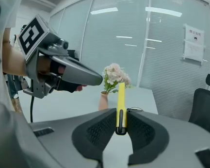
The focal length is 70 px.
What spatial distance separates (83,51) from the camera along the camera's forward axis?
131.3 centimetres

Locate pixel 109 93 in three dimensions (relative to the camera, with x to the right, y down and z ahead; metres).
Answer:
(0.040, 0.096, 0.711)

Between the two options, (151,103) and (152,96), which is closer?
(151,103)

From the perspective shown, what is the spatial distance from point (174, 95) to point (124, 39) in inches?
42.39

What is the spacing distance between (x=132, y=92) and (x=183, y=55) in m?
0.84

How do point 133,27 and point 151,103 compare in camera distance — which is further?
point 133,27

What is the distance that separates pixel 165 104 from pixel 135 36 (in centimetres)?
108.1

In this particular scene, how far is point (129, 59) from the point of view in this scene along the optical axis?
3.050ft

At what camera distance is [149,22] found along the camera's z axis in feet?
2.13

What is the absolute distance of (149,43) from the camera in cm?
73.9

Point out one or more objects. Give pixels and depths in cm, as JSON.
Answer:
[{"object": "knife", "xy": [121, 106], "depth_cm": 12.4}]

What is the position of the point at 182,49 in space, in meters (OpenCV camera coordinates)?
(0.967, -0.417, 0.541)

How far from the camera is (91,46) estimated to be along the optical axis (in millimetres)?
1190

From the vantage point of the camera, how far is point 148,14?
0.61 meters

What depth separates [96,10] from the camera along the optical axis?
3.207 ft

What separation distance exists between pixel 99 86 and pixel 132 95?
1.258 ft

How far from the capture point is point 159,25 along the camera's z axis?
1.959ft
